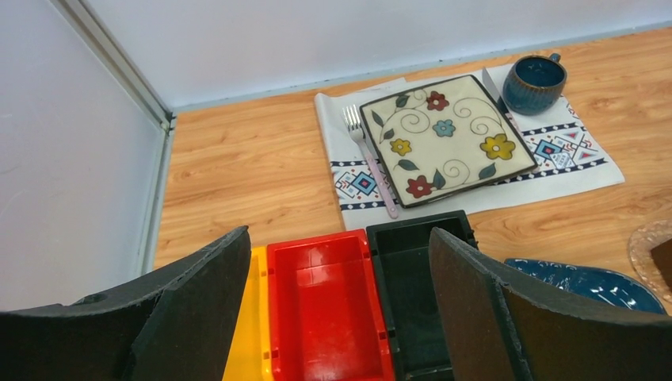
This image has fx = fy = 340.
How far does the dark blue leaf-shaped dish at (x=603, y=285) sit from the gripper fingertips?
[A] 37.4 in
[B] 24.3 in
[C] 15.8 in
C
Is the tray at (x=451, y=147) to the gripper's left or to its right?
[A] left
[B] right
B
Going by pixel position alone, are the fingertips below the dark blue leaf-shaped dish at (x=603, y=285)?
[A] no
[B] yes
A
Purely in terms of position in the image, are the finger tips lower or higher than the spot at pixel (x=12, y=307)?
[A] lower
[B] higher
B
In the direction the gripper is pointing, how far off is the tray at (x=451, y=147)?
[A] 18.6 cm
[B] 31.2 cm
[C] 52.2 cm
B
